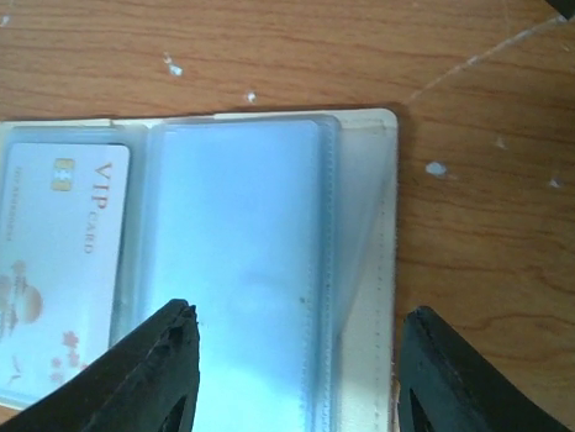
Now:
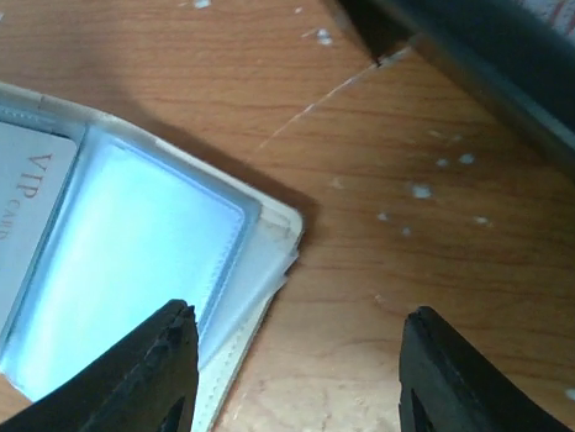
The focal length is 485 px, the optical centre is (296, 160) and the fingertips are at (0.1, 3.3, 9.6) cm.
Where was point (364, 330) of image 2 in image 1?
[524, 305]
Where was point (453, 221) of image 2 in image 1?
out of view
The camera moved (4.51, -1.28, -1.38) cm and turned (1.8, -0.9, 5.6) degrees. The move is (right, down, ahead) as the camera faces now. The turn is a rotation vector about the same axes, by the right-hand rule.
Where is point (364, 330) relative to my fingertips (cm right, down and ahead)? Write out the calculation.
Match in image 1: (524, 305)
Lens distortion: small
Without the rotation = (524, 305) rotated by (-1.8, 0.9, -5.6) degrees = (550, 299)
Disparity in x = 550 - 364 = 186 px
Pixels from centre = 550 - 296 = 254 px
Depth = (focal length * move right - pixels from centre * move ahead) / disparity = (485 * 4.51 - 254 * (-1.38)) / 186 = (2187.35 - (-350.52)) / 186 = 2537.87 / 186 = 13.6 cm
Right of the camera = (x - centre x) * depth / focal length = (364 - 296) * 13.6 / 485 = 1.9 cm
Down from the camera = (y - centre y) * depth / focal length = (330 - 160) * 13.6 / 485 = 4.8 cm
From the fingertips = (right, down, depth) - fingertips = (1.9, 4.8, 13.6) - (0.1, 3.3, 9.6) = (1.8, 1.5, 4.0) cm
Is that point where the fingertips would close? no
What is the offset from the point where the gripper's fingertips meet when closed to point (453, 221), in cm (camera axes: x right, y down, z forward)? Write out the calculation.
Match in image 1: out of view, so can't triangulate
Depth: about 13.1 cm
Right of the camera = (x - centre x) * depth / focal length = (453 - 296) * 13.1 / 485 = 4.2 cm
Down from the camera = (y - centre y) * depth / focal length = (221 - 160) * 13.1 / 485 = 1.6 cm
From the fingertips = (right, down, depth) - fingertips = (4.2, 1.6, 13.1) - (0.1, 3.3, 9.6) = (4.1, -1.7, 3.5) cm
Is that point where the fingertips would close? no
